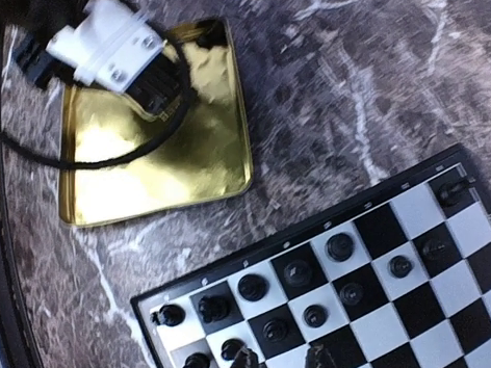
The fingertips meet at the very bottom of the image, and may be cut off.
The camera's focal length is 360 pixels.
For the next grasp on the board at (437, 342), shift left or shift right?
Right.
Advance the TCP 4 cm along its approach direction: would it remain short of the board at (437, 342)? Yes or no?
Yes.
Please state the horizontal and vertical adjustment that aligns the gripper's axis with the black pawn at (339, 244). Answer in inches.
Right: 1.5 in, down: 2.0 in.
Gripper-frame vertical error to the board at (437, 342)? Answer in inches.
Down: 4.2 in.
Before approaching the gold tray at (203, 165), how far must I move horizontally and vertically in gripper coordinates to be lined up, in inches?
Left: 2.5 in, down: 0.8 in.
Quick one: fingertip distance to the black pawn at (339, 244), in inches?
5.8 in.
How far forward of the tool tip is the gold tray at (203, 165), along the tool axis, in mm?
196 mm.
